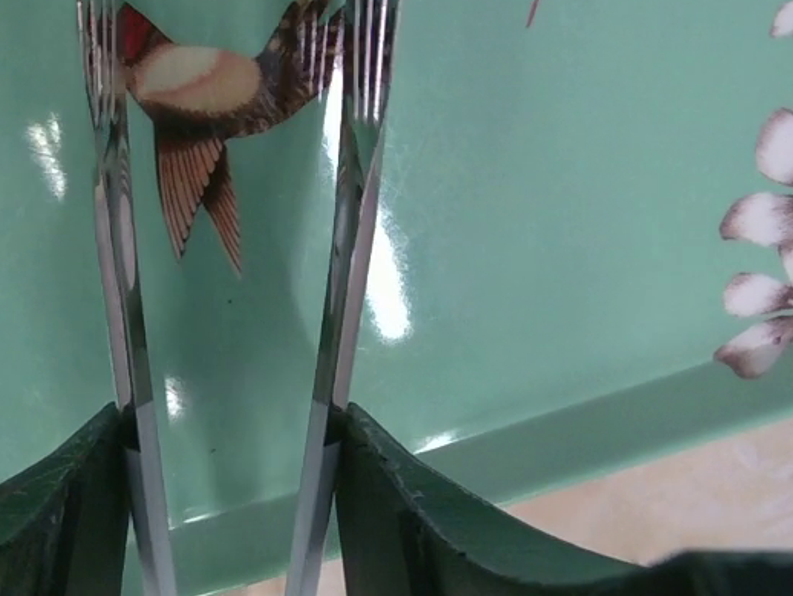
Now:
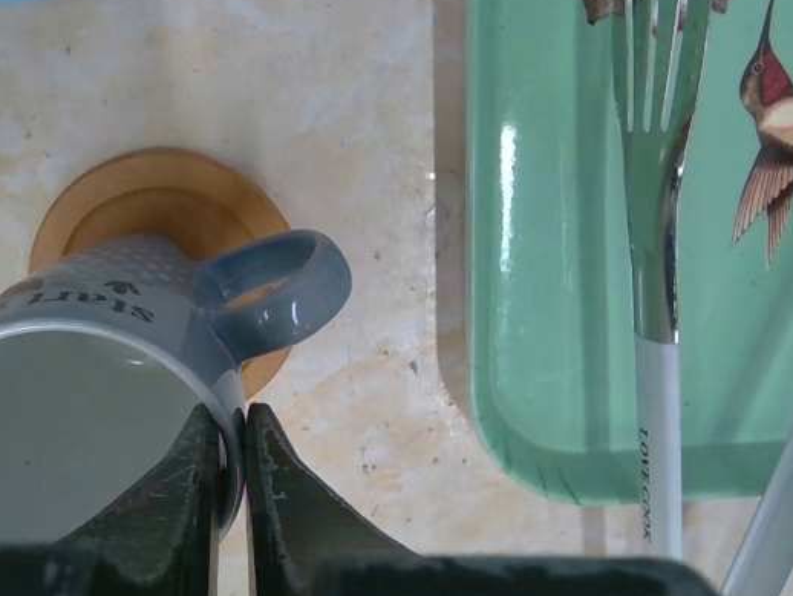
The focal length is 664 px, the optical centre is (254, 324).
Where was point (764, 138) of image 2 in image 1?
[152, 111]
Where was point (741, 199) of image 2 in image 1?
[163, 202]
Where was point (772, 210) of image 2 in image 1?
[210, 203]
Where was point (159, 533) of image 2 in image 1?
on the gripper
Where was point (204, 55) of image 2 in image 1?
out of view
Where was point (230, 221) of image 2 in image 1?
out of view
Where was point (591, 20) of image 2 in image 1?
out of view
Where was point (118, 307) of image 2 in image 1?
out of view
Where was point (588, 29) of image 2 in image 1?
out of view
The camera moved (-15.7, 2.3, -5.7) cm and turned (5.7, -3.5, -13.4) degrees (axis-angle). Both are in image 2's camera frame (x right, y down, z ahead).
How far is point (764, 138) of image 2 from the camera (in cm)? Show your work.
Match in image 1: (152, 111)
Lens distortion: too large to triangulate
Estimated depth: about 19.7 cm
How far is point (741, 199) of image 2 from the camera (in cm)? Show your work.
Match in image 1: (163, 202)
Lens distortion: small
Corrected for the turn = (163, 202) rotated by (-5.7, 3.5, 13.4) degrees = (227, 257)
Disparity in x = 227 - 741 = -514 px
Pixels from centre = 227 - 254 = -27 px
Depth = (focal length * move right - pixels from centre * move ahead) / disparity = (664 * (-15.7) - (-27) * (-5.7)) / (-514) = (-10424.8 - 153.9) / (-514) = -10578.7 / (-514) = 20.6 cm
